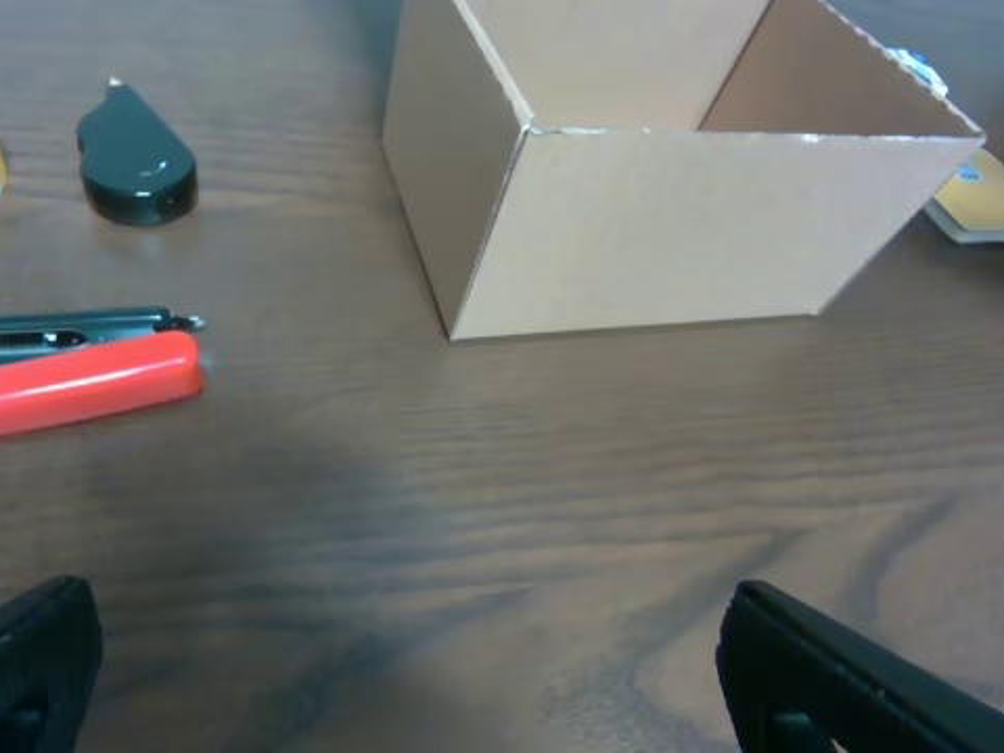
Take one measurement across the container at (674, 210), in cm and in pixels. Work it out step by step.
Real size ≈ 22.3 cm
Opposite edges: (392, 170), (952, 170)
Apparent size = 952 − 392 = 560 px
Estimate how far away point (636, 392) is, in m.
0.279
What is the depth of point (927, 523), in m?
0.265
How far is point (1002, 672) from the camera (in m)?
0.232
